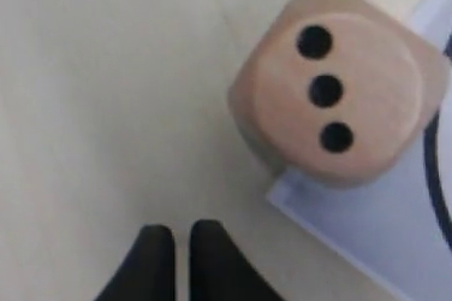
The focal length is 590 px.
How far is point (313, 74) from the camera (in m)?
0.098
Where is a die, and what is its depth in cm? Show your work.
Position in the image: (339, 87)
Endpoints: (259, 42), (407, 144)
Size in pixels = sqrt((407 - 259)^2 + (144 - 42)^2) = 180 px
True size: about 2.9 cm
Distance = focal length * true size / size in pixels = 590 * 2.9 / 180 = 9.5 cm
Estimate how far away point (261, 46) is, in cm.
10.1
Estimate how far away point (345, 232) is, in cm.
13.1
